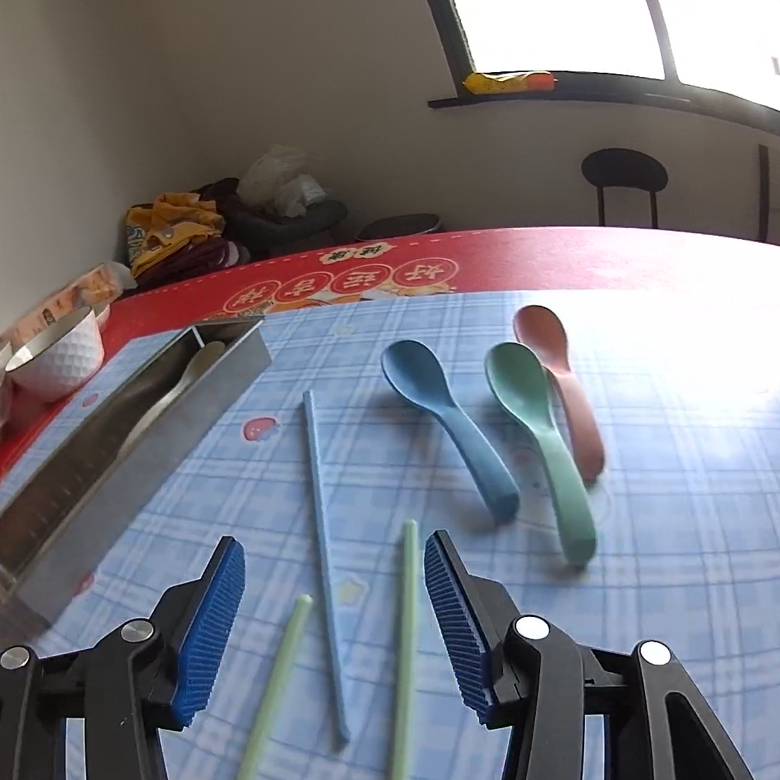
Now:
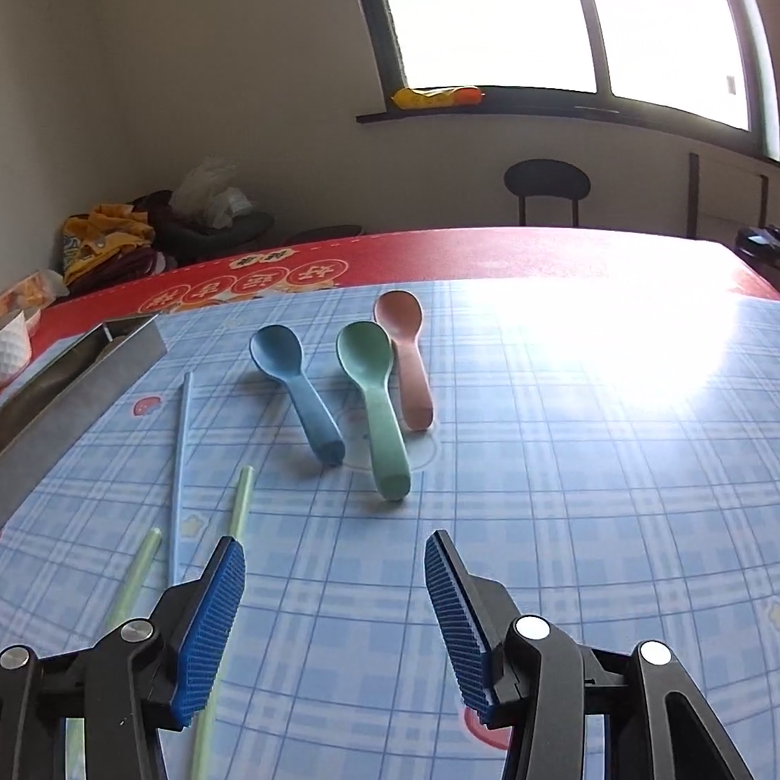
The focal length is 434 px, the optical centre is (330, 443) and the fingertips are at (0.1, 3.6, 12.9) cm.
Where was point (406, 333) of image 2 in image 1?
[557, 359]
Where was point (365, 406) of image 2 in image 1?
[537, 451]
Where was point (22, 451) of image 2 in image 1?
[116, 483]
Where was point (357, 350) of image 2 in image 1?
[510, 377]
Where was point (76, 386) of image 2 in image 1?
[175, 406]
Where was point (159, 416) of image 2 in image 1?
[279, 443]
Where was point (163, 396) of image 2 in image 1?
[279, 418]
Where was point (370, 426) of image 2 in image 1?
[552, 479]
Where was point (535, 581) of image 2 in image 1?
[709, 652]
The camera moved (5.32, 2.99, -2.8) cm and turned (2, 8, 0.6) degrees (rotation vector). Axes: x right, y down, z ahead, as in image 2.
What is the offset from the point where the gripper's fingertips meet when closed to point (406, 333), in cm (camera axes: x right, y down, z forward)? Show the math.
Match in image 1: (557, 359)
Lens distortion: too large to triangulate
Estimated depth ≈ 28.4 cm
Right of the camera ≈ 5.2 cm
Down from the camera ≈ -7.5 cm
From the fingertips = (right, down, depth) - fingertips = (5.2, -7.5, 28.4) - (0.1, 3.6, 12.9) = (5.1, -11.1, 15.5) cm
Between the fingers? no
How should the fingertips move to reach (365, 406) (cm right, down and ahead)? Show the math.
Match in image 1: (537, 451)
Lens distortion: too large to triangulate
Estimated depth ≈ 22.4 cm
Right of the camera = (x - centre x) · depth / focal length = (365 - 330) · 22.4 / 434 = 1.8 cm
Down from the camera = (y - centre y) · depth / focal length = (406 - 443) · 22.4 / 434 = -1.9 cm
From the fingertips = (right, down, depth) - fingertips = (1.8, -1.9, 22.4) - (0.1, 3.6, 12.9) = (1.7, -5.5, 9.5) cm
Between the fingers? no
